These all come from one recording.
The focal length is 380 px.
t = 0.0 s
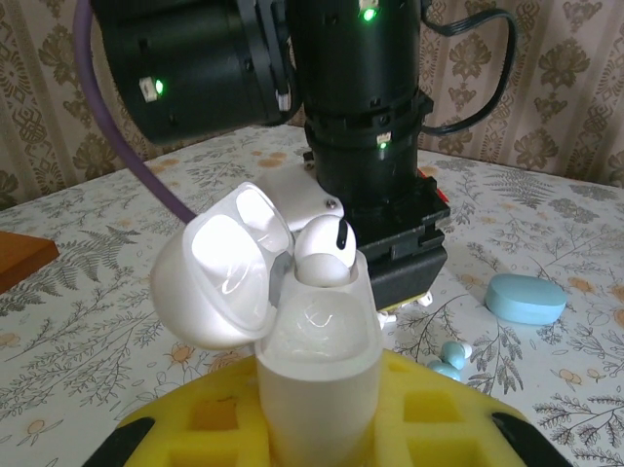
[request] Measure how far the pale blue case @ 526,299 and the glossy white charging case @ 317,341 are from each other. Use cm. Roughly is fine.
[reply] I'd say 29 cm.
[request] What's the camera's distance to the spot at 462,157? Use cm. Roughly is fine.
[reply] It's 72 cm away.
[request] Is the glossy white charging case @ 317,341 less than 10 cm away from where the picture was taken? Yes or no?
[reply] Yes
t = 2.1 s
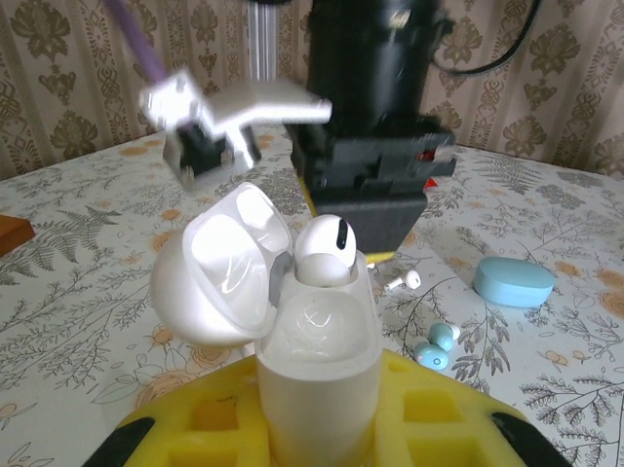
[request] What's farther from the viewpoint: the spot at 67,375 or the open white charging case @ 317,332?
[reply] It's the spot at 67,375.
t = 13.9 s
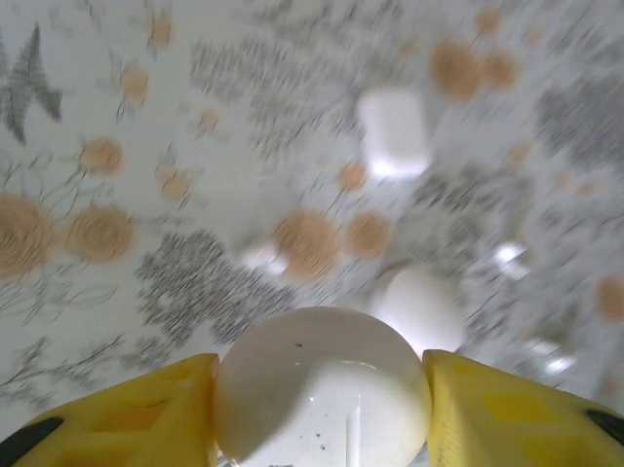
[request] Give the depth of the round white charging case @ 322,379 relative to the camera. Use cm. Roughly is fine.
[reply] Depth: 7 cm.
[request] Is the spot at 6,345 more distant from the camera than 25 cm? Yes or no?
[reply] No
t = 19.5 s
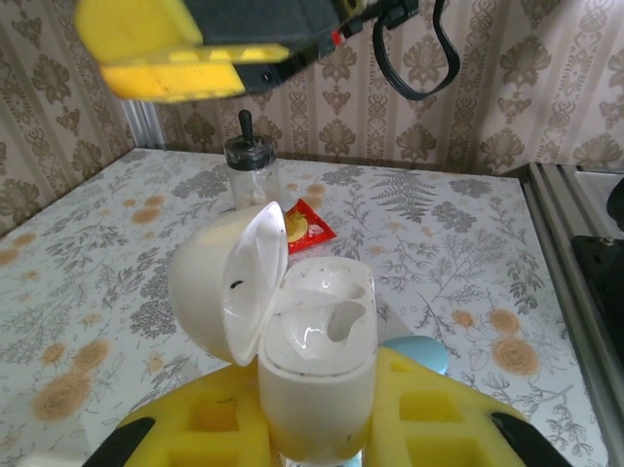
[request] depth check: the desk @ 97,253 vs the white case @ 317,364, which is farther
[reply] The desk is more distant.
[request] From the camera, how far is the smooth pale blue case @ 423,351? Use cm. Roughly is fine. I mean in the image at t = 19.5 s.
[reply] It's 32 cm away.
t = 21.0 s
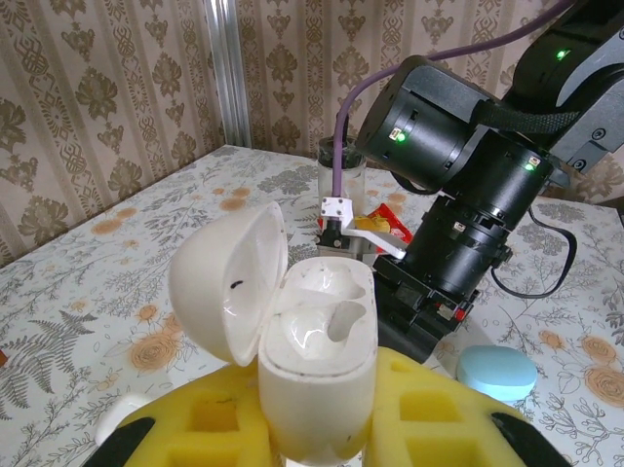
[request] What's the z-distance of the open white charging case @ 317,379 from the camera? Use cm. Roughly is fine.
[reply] Somewhere near 6 cm.
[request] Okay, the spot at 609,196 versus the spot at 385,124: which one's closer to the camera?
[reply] The spot at 385,124 sits closer.
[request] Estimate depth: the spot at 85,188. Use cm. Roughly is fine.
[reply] It's roughly 56 cm from the lens.
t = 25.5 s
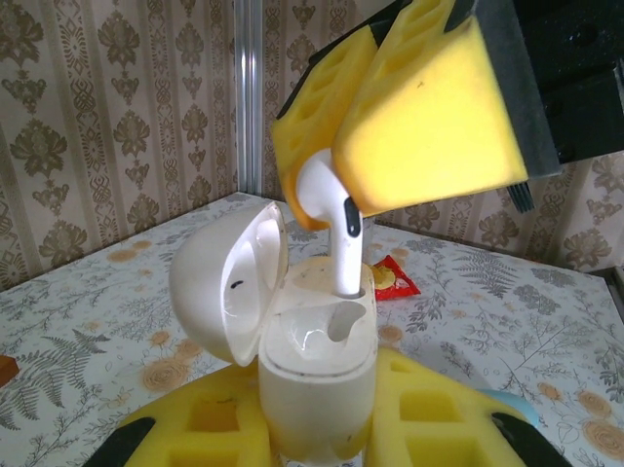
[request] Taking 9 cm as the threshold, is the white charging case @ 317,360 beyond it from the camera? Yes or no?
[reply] No
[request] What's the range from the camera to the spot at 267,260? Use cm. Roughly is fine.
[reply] 8 cm.
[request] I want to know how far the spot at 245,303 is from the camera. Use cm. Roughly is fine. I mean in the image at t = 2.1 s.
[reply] 6 cm.
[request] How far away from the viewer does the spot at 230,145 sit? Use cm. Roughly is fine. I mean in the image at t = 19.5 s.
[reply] The camera is 47 cm from the spot at 230,145.
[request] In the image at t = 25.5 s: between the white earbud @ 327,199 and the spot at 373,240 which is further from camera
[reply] The spot at 373,240.
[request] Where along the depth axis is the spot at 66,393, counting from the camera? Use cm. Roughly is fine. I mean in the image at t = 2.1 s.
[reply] I'd estimate 22 cm.
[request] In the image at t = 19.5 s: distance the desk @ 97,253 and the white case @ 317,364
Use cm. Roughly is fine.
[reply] The distance is about 51 cm.
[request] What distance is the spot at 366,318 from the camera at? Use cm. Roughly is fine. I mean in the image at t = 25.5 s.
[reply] 7 cm, roughly.
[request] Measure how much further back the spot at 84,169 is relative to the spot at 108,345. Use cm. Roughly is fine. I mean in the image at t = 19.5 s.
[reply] by 30 cm
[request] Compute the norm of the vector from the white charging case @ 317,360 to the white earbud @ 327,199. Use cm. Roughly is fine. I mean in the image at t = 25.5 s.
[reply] I get 3 cm.
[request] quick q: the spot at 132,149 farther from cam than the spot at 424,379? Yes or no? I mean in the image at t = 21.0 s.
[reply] Yes
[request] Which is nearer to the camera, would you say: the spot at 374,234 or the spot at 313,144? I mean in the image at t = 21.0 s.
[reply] That would be the spot at 374,234.
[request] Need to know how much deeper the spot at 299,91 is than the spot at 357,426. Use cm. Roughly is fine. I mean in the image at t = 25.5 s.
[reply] 6 cm, approximately.
